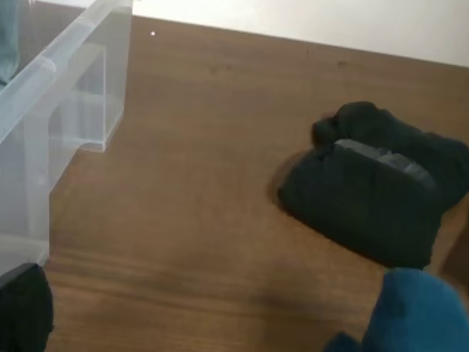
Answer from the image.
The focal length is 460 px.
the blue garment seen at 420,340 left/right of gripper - right
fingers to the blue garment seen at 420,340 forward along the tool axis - 3.9 cm
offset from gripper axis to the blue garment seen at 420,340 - 5.2 cm right, 6.1 cm down
